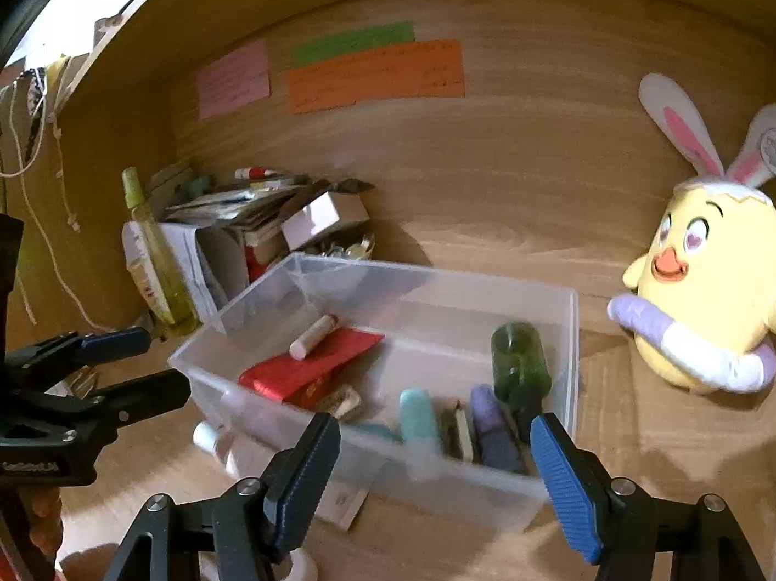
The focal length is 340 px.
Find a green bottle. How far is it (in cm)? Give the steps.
Location: (522, 382)
Opposite edges: (493, 385), (551, 380)
Apparent size = √((551 - 493)² + (385 - 380)²) = 58 px
Actual size ≈ 4.0 cm
Distance from the camera = focal length × actual size / apparent size = 340 × 4.0 / 58 = 23.4 cm
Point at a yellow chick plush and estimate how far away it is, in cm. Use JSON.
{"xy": [712, 275], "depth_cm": 17.3}
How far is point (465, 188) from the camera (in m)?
0.335
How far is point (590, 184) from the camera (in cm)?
29.0
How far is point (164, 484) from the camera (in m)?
0.189
